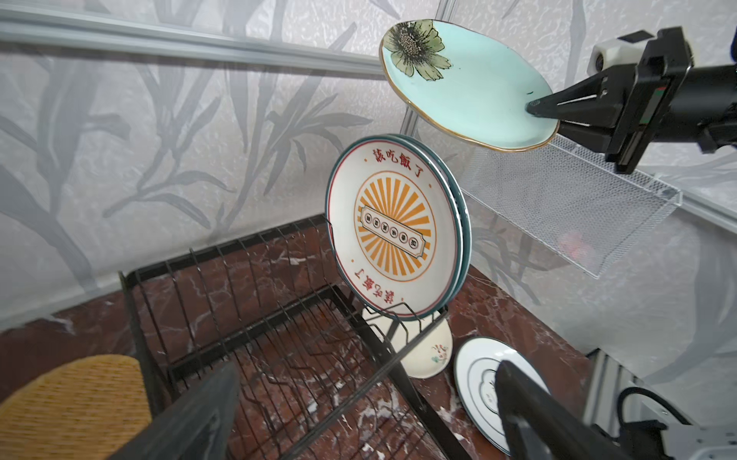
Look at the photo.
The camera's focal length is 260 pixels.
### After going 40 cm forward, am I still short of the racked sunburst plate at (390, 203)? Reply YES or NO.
NO

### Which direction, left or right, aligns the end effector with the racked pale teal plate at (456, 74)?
right

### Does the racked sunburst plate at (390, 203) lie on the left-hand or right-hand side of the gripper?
right

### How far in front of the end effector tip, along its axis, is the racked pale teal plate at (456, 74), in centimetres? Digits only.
27.3

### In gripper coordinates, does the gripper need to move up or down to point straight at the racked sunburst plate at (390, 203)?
down

